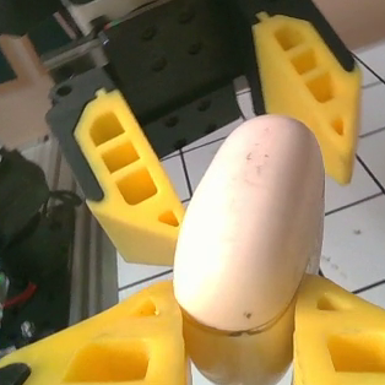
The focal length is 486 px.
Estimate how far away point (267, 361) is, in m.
0.083
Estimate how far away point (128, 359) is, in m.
0.071
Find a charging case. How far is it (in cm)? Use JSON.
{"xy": [246, 212], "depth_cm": 8.1}
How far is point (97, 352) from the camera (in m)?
0.070
